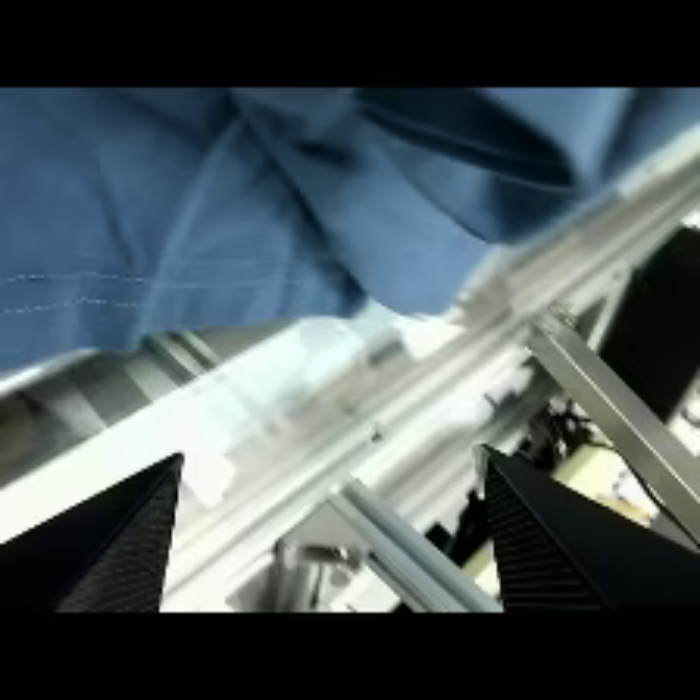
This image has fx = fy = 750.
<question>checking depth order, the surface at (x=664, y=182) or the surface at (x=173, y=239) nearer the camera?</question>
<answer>The surface at (x=173, y=239)</answer>
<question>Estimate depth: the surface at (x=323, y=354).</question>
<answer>29 cm</answer>
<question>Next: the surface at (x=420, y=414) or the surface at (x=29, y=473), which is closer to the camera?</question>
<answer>The surface at (x=29, y=473)</answer>
